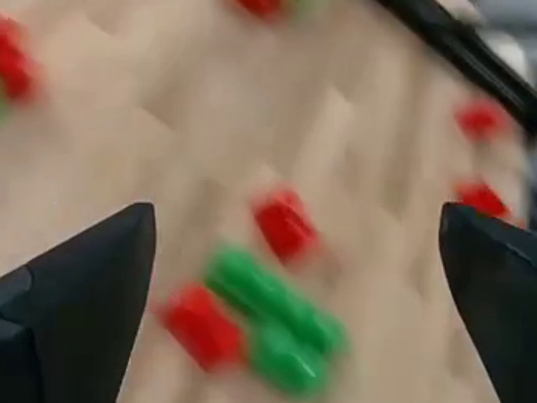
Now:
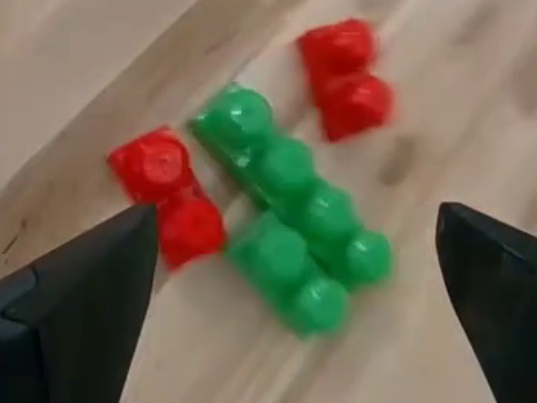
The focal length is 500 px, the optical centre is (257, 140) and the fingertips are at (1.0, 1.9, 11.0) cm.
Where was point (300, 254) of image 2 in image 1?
[289, 338]
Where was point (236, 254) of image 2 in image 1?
[248, 351]
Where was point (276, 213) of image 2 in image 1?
[266, 317]
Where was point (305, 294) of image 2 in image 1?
[297, 365]
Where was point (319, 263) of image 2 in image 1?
[300, 343]
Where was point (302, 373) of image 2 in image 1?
out of view
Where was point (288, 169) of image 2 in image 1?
[269, 286]
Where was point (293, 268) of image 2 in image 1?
[287, 348]
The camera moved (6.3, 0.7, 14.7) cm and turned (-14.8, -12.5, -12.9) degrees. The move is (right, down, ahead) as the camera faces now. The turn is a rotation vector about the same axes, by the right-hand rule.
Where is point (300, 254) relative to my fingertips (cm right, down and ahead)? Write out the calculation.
Match in image 1: (289, 338)
Lens distortion: small
Corrected for the turn = (289, 338) rotated by (14.8, 12.5, 12.9) degrees = (366, 218)
Disparity in x = 366 − 300 = 66 px
Pixels from centre = 366 − 257 = 109 px
Depth = (focal length × move right − pixels from centre × move ahead) ÷ disparity = (500 × 6.3 − 109 × 14.7) ÷ 66 = (3150 − 1602.3) ÷ 66 = 1547.7 ÷ 66 = 23.4 cm
Right of the camera = (x − centre x) × depth ÷ focal length = (300 − 257) × 23.4 ÷ 500 = 2.0 cm
Down from the camera = (y − centre y) × depth ÷ focal length = (254 − 140) × 23.4 ÷ 500 = 5.3 cm
From the fingertips = (right, down, depth) − fingertips = (2.0, 5.3, 23.4) − (1.0, 1.9, 11.0) = (1.0, 3.4, 12.4) cm
Between the fingers? no
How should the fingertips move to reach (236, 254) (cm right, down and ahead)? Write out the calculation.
Match in image 1: (248, 351)
Lens distortion: small
Corrected for the turn = (248, 351) rotated by (14.8, 12.5, 12.9) degrees = (324, 218)
Disparity in x = 324 − 236 = 88 px
Pixels from centre = 324 − 257 = 67 px
Depth = (focal length × move right − pixels from centre × move ahead) ÷ disparity = (500 × 6.3 − 67 × 14.7) ÷ 88 = (3150 − 984.9) ÷ 88 = 2165.1 ÷ 88 = 24.6 cm
Right of the camera = (x − centre x) × depth ÷ focal length = (236 − 257) × 24.6 ÷ 500 = -1.0 cm
Down from the camera = (y − centre y) × depth ÷ focal length = (254 − 140) × 24.6 ÷ 500 = 5.6 cm
From the fingertips = (right, down, depth) − fingertips = (-1.0, 5.6, 24.6) − (1.0, 1.9, 11.0) = (-2.0, 3.7, 13.6) cm
Between the fingers? no
